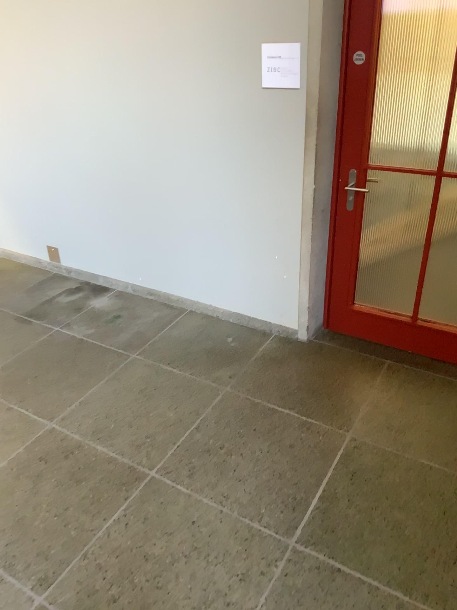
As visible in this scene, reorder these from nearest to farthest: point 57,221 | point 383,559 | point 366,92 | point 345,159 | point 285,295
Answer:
point 383,559 → point 366,92 → point 345,159 → point 285,295 → point 57,221

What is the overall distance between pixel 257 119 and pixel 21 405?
6.74ft

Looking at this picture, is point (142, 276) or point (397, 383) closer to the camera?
point (397, 383)

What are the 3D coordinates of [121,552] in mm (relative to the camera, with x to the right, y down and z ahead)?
(-429, 1028, 2047)

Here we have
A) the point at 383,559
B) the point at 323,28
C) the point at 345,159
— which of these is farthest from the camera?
the point at 345,159

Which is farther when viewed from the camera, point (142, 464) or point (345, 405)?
point (345, 405)

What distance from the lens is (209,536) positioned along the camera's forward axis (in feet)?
6.86

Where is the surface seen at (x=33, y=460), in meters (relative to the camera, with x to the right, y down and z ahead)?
(-0.96, 0.80, 2.50)

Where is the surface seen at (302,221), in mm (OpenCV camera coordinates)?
(419, -429, 2832)

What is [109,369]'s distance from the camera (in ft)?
10.2

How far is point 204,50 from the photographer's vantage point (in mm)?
2729

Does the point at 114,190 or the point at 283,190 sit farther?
the point at 114,190

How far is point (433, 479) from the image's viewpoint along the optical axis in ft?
7.45

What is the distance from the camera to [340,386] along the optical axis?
286cm

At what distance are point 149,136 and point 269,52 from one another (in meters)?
0.97

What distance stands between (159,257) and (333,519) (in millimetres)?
2166

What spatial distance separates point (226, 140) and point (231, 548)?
2105 mm

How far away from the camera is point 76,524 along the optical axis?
7.13 feet

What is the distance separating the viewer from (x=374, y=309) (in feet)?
10.2

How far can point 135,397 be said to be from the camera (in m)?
2.85

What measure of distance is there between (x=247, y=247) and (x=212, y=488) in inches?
58.8

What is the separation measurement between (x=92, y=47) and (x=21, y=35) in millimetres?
650

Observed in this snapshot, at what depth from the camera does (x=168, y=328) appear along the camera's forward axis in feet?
11.3
